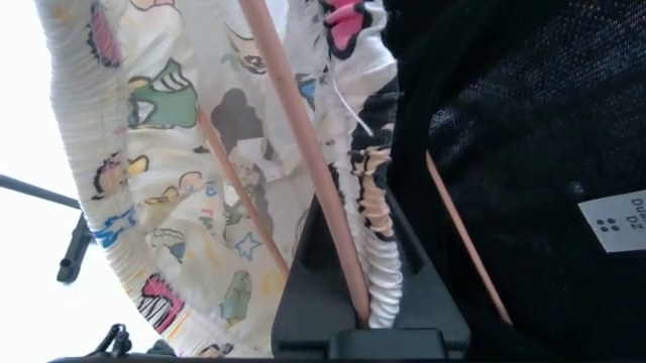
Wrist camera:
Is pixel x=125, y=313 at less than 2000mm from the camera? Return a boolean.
True
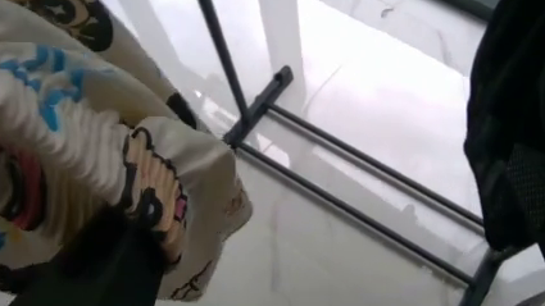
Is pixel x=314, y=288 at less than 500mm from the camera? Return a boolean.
False
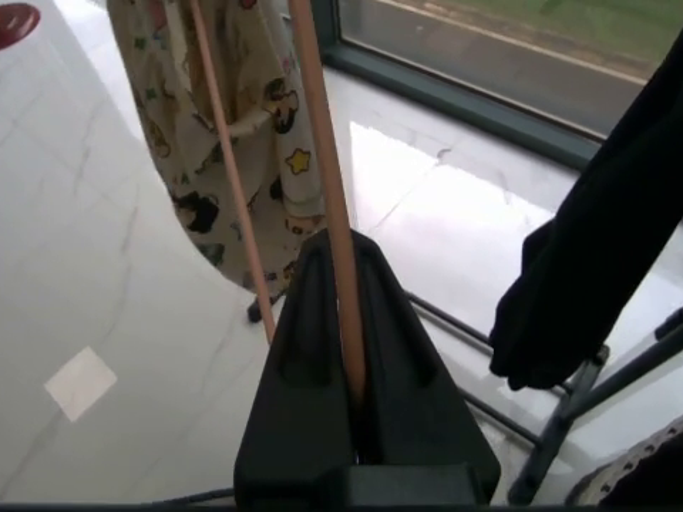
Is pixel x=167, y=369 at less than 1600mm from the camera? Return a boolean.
True
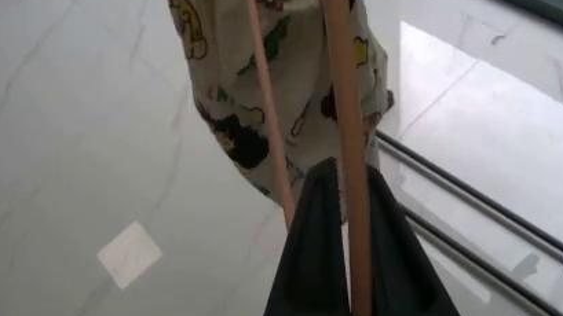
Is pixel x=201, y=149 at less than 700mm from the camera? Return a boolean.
False
